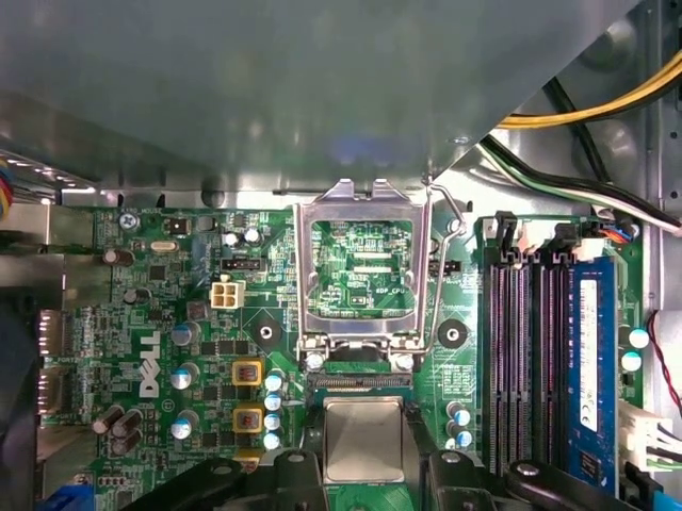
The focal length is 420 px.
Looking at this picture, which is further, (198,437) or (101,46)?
(198,437)

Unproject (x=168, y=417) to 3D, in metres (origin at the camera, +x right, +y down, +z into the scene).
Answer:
(-0.070, 0.063, 0.169)

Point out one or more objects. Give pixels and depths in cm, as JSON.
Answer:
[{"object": "circuit board", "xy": [191, 309], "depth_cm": 16.9}, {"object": "cpu", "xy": [364, 439], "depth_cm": 15.8}]

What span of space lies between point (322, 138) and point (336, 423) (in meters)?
0.106

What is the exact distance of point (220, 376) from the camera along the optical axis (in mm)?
170

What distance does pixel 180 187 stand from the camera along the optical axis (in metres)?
0.170

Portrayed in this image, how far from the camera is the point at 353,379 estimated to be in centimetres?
16.7

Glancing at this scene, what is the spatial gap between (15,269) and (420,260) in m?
0.137

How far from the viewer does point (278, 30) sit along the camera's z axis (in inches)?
2.32

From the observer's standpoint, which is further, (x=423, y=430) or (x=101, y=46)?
(x=423, y=430)

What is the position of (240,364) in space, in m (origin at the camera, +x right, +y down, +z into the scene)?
(-0.039, 0.040, 0.163)

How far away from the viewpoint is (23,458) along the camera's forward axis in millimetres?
116

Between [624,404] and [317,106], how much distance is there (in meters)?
0.170

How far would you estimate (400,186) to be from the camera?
166mm

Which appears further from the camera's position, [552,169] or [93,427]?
[552,169]

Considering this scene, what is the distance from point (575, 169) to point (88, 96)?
7.31 inches

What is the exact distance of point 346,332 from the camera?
16.5cm

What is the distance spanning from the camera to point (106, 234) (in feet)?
0.557
